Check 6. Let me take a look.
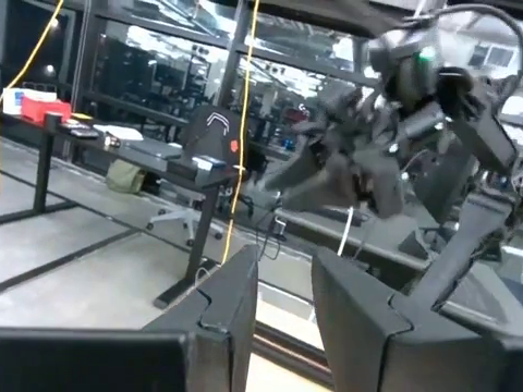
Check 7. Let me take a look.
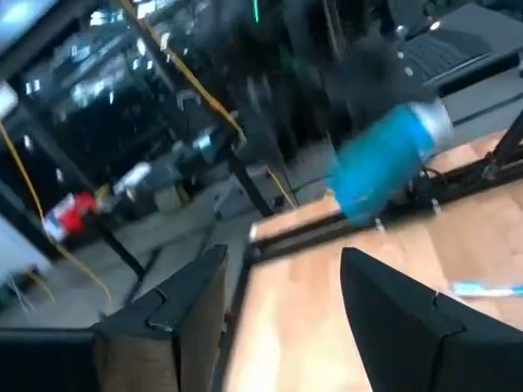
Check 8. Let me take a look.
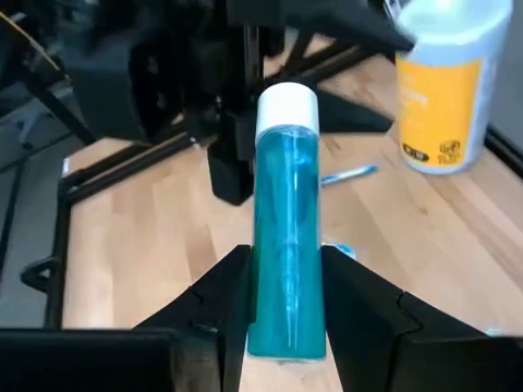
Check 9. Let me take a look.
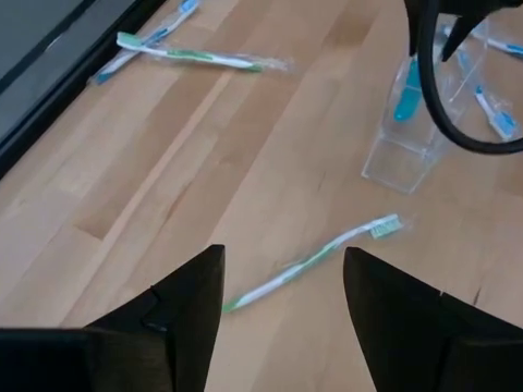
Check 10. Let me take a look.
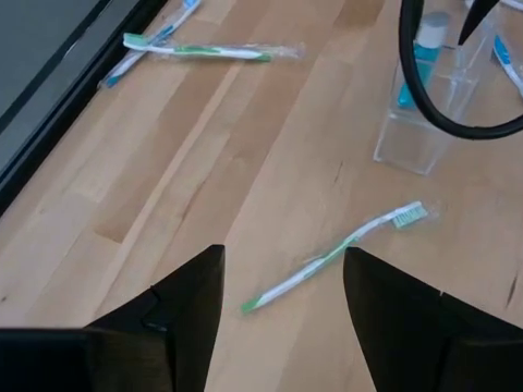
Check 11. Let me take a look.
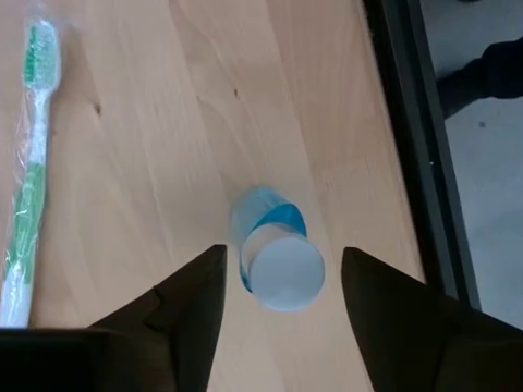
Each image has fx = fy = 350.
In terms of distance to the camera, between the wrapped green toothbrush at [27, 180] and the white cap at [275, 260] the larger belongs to the wrapped green toothbrush.
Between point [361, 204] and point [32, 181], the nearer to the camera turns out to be point [32, 181].
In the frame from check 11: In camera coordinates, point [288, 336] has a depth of 20 cm.
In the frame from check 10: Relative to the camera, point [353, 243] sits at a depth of 32 cm.
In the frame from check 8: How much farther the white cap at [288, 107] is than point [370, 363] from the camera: 5 cm.
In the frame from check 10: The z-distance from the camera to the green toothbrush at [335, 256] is 31 cm.
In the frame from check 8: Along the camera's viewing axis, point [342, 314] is 8 cm out.
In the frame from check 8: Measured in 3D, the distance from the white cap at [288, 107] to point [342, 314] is 7 cm.
